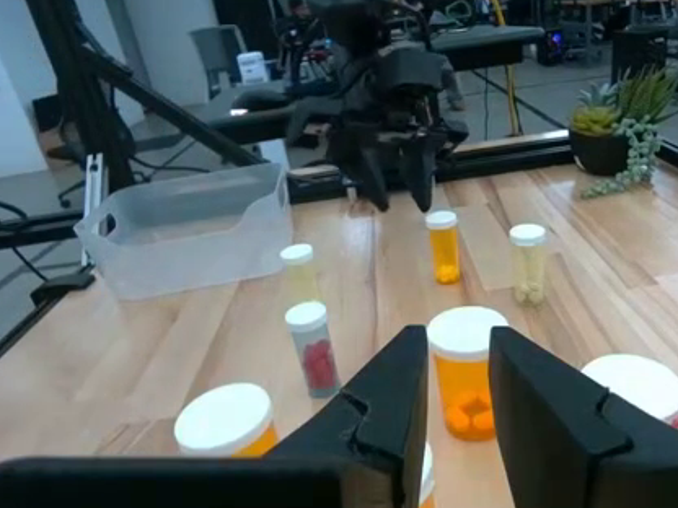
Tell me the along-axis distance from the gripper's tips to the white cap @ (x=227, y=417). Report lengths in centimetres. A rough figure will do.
About 11 cm
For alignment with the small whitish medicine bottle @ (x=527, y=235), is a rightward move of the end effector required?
Yep
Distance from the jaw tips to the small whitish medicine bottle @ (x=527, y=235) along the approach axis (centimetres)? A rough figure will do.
About 29 cm
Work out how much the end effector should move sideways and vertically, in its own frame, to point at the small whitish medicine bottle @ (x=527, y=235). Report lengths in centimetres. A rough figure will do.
8 cm right, 7 cm down
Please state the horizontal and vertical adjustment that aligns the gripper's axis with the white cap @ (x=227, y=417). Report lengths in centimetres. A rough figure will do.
10 cm left, 10 cm down
